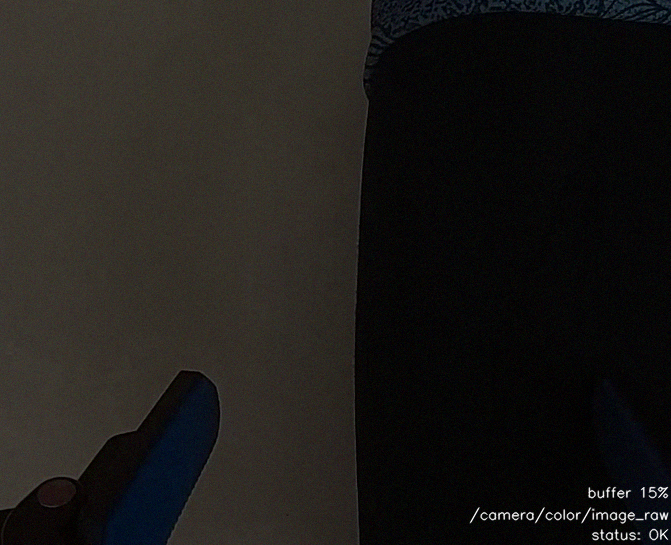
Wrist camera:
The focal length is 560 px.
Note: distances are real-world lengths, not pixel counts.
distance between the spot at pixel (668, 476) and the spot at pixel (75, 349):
172 mm
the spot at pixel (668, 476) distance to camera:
73 mm
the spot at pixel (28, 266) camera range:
179 mm
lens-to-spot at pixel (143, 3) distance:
194 mm
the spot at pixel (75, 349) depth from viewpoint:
174 mm
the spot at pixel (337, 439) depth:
168 mm
